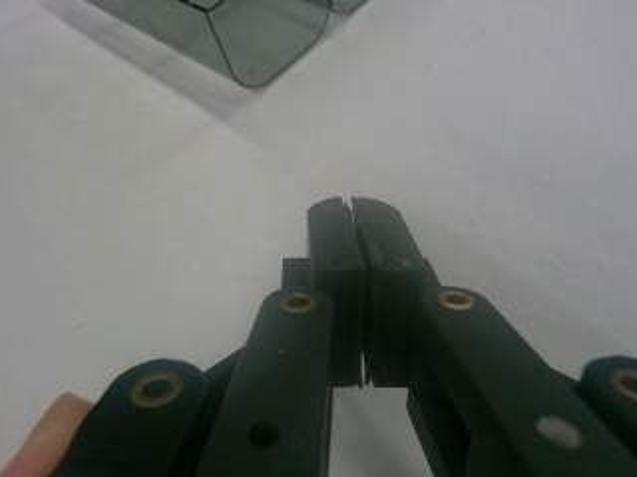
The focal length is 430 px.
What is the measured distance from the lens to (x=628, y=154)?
5.75 inches

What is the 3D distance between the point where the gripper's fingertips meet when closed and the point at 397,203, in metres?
0.048

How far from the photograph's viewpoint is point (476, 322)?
67mm

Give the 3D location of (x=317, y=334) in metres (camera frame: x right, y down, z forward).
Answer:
(0.000, 0.015, 0.066)

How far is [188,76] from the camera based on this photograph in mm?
211

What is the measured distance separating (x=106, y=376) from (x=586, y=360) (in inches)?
5.60

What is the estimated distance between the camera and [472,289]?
5.18 inches

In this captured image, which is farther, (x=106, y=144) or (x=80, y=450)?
(x=106, y=144)

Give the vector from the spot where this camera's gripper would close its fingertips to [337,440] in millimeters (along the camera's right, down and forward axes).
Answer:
(-4, 48, 4)

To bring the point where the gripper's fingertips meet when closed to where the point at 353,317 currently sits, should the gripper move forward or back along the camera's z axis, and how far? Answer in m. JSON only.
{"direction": "back", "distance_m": 0.031}

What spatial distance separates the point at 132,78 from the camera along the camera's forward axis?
0.719 feet

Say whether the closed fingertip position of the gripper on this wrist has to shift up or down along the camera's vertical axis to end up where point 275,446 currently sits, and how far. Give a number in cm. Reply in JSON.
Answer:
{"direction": "down", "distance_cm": 1.6}

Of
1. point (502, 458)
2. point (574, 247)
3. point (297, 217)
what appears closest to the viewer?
point (502, 458)

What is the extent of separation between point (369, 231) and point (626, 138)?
11.6cm

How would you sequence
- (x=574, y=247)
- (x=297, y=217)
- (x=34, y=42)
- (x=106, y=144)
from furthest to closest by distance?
(x=34, y=42) > (x=106, y=144) > (x=297, y=217) > (x=574, y=247)

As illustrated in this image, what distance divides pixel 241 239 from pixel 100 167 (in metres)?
0.082

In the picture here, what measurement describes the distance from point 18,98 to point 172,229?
14.2 cm

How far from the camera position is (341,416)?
0.391 feet

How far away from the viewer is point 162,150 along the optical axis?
0.188 metres

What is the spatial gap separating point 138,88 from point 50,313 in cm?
11.8

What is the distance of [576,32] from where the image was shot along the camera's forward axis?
7.06 inches

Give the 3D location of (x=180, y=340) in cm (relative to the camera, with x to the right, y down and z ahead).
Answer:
(-4.5, 3.3, 14.0)

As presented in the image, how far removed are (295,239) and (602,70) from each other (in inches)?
5.34

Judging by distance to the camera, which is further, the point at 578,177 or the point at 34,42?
the point at 34,42

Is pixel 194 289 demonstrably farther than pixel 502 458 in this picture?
Yes

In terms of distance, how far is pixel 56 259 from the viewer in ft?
0.546

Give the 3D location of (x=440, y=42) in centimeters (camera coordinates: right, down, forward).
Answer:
(5.4, -8.7, 19.1)
